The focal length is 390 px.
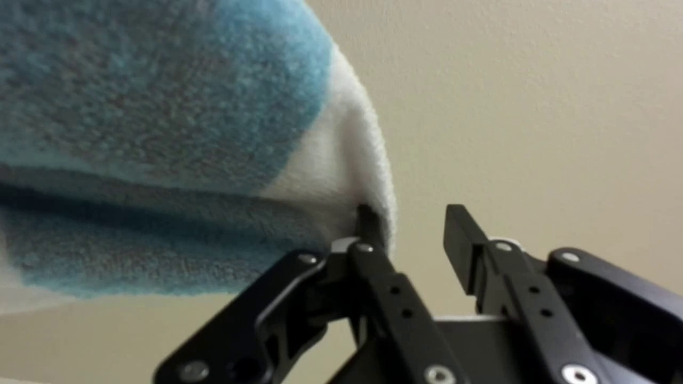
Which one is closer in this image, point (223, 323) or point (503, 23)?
point (223, 323)

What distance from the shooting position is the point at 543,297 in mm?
94

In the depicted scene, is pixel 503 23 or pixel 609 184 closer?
pixel 503 23

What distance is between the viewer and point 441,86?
1.985 feet

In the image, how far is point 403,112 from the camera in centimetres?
60.8

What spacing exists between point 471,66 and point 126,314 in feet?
2.22

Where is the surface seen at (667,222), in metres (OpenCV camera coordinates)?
(0.582, 0.052, 0.703)

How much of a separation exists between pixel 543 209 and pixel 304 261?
2.183 ft

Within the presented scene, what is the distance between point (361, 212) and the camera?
0.16m

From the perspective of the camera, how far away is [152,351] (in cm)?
65.6

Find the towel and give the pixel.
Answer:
[186, 106]

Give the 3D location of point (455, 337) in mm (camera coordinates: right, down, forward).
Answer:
(26, 33, 90)

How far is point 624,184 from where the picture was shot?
2.226 ft

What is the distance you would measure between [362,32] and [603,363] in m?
0.57

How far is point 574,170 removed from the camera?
66.4cm

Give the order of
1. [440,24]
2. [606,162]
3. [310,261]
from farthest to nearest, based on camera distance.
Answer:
[606,162] → [440,24] → [310,261]

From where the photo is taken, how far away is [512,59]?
0.61 metres

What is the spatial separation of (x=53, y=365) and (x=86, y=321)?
10.0 centimetres
